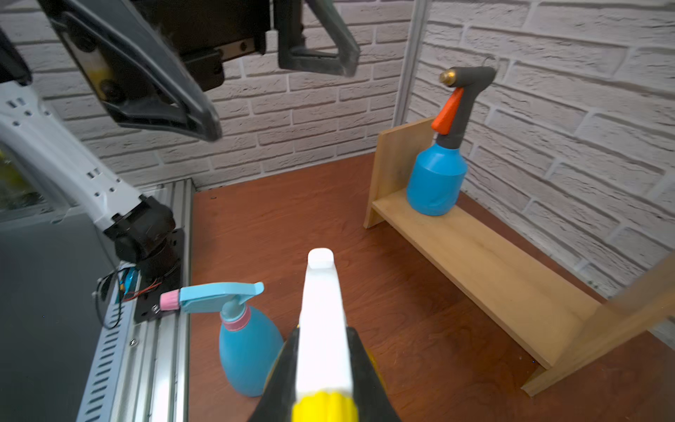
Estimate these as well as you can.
Would you say the sprayer seen at x=436, y=183 is behind pixel x=206, y=235, depth-wise, from the camera's view? Reply YES or NO. NO
What's the length of the vector from the sprayer seen at x=436, y=183 to pixel x=206, y=235? Answer in centimetres. Leave out the unit. 50.4
Please tell me the depth of pixel x=343, y=193 as seen from the camera. Answer in centimetres. Leave out the unit. 66.1
distance from camera to pixel x=546, y=102? Answer in centimetres. Leave out the unit. 47.9
